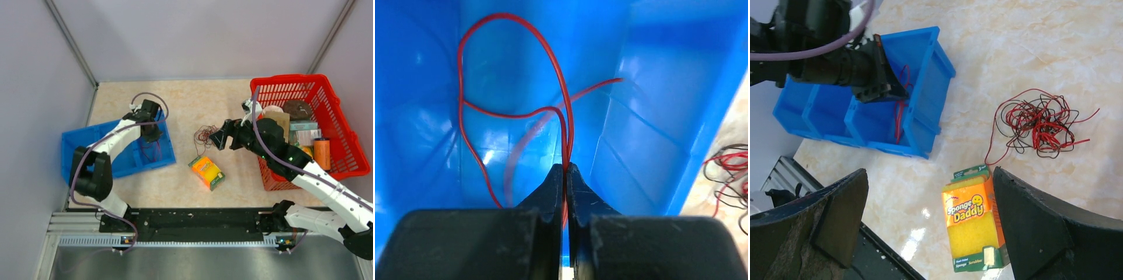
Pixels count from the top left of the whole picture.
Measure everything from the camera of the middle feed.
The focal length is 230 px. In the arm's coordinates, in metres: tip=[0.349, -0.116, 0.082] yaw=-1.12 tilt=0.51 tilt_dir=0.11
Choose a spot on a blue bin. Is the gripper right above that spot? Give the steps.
Blue bin: pixel (655, 117)
Going straight down, the gripper lands at: (553, 133)
Error right in the image ≈ 0.053 m
Error up in the image ≈ 0.034 m
Image right, in the arm's axes = (cos(yaw), sin(yaw)) = (cos(-1.12), sin(-1.12)) = (0.436, -0.900)
Image up, in the arm's axes = (-sin(yaw), cos(yaw)) = (0.900, 0.436)
Move = error right × image right + error up × image up = 0.053 × (0.436, -0.900) + 0.034 × (0.900, 0.436) = (0.054, -0.033) m
New position = tip + move = (0.349, -0.116) + (0.054, -0.033) = (0.403, -0.149) m
Length of the move = √(0.054² + (-0.033)²) = 0.063 m
Lined up (within 0.02 m)? 0.063 ≥ 0.02, so no
